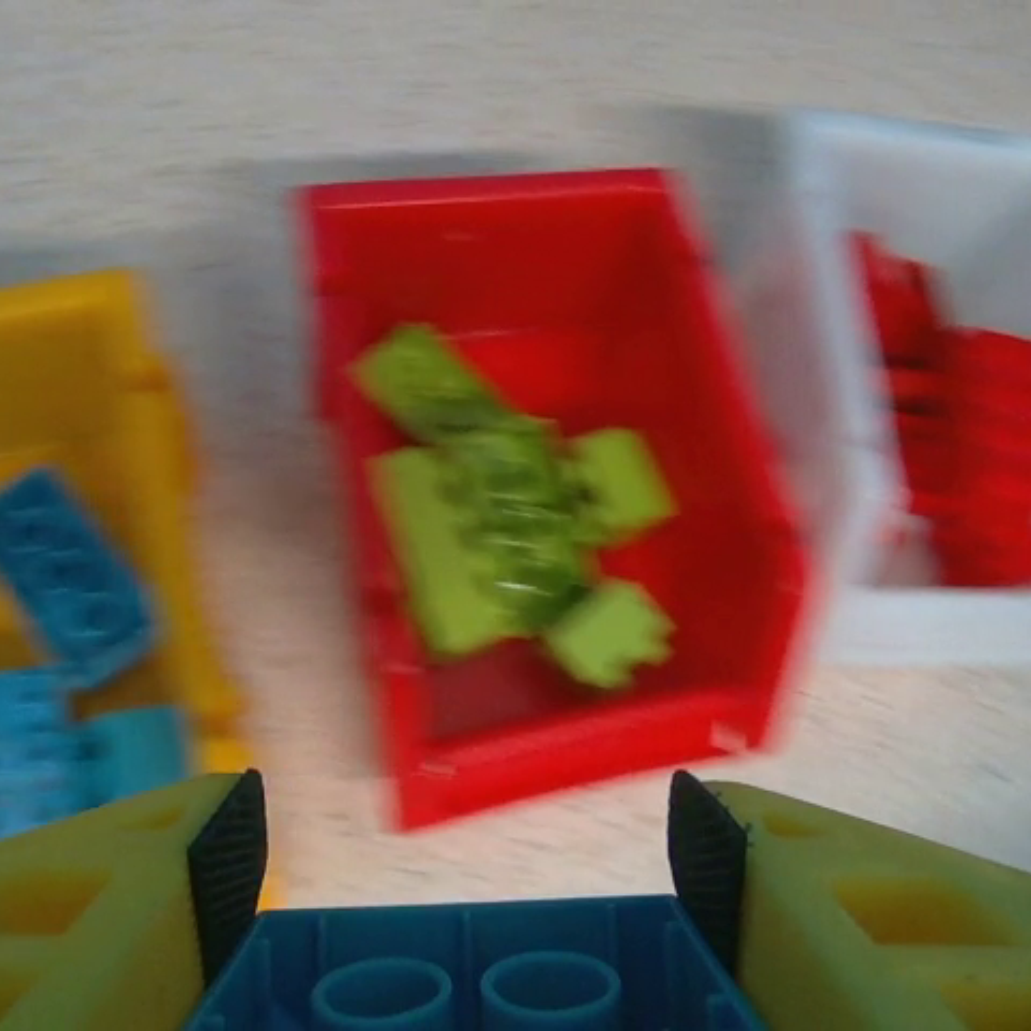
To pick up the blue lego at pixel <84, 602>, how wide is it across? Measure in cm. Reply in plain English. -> Side to side, the width of the blue lego at pixel <84, 602> is about 3.1 centimeters.
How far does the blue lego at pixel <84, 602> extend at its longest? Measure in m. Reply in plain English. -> The longest measurement of the blue lego at pixel <84, 602> is around 0.066 meters.
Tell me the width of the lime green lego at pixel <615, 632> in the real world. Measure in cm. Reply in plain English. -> The real width of the lime green lego at pixel <615, 632> is roughly 2.5 centimeters.
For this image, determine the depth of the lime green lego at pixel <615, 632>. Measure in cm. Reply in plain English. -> The camera is separated from the lime green lego at pixel <615, 632> by 25.6 centimeters.
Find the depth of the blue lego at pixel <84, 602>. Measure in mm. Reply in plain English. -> From the lens, the blue lego at pixel <84, 602> is about 244 millimeters away.
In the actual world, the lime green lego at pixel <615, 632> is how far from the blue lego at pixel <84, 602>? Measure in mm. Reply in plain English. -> The segment joining the lime green lego at pixel <615, 632> and the blue lego at pixel <84, 602> has a length of 158 millimeters.
